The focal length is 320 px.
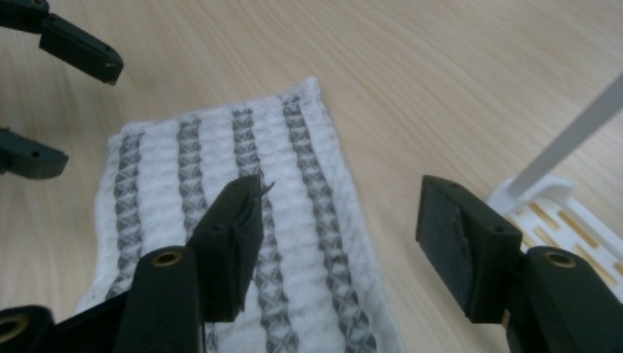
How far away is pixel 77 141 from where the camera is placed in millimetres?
206

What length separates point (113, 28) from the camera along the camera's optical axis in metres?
0.266

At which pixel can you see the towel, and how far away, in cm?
[309,161], 19.5 cm

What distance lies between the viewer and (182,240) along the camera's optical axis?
170 millimetres

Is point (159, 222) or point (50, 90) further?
point (50, 90)

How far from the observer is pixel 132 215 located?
0.582 ft

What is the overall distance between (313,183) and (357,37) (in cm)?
13.9

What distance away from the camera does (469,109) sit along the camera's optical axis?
217 mm

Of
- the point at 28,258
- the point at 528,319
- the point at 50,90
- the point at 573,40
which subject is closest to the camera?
the point at 528,319

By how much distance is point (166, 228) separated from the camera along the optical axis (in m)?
0.173

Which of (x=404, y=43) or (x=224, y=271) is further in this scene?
(x=404, y=43)

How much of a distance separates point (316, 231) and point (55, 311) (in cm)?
13.3

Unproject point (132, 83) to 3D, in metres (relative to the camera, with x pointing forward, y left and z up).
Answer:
(0.233, 0.130, 0.068)

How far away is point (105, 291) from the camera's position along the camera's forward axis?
15.6cm

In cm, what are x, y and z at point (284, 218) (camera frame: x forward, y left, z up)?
(17.7, 1.5, -2.3)

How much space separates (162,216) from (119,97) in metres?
0.107

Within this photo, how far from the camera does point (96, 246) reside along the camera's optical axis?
6.68 inches
